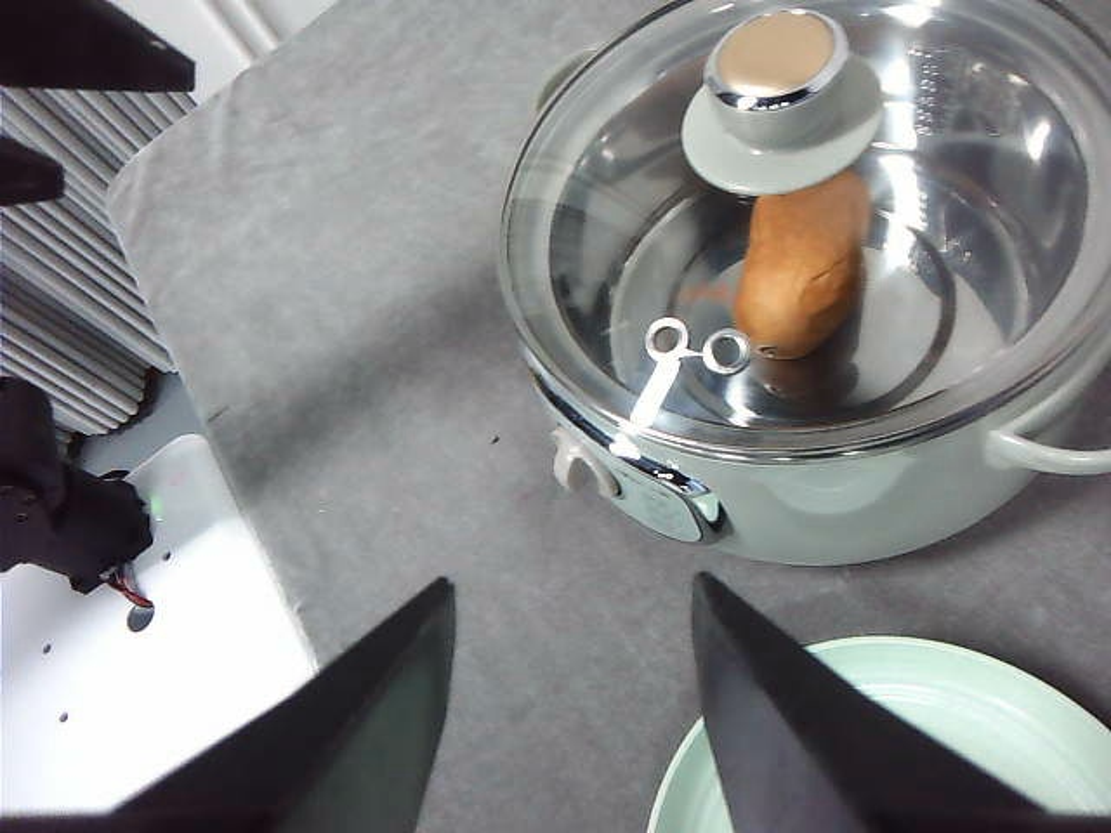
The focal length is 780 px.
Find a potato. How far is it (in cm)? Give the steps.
Position in the image: (801, 261)
Endpoints: (745, 254), (862, 273)
Size in the image = sqrt((862 - 745)^2 + (273 - 254)^2) = 119 px
Physical size ≈ 5.0 cm
Depth = focal length * physical size / size in the image = 780 * 5.0 / 119 = 32.8 cm
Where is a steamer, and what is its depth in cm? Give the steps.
Position in the image: (764, 505)
Endpoints: (805, 89), (805, 563)
Size in the image = 563 - 89 = 474 px
Physical size ≈ 18.6 cm
Depth = focal length * physical size / size in the image = 780 * 18.6 / 474 = 30.6 cm
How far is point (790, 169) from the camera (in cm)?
27.3
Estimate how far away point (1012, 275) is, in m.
0.343
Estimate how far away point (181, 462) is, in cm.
53.2
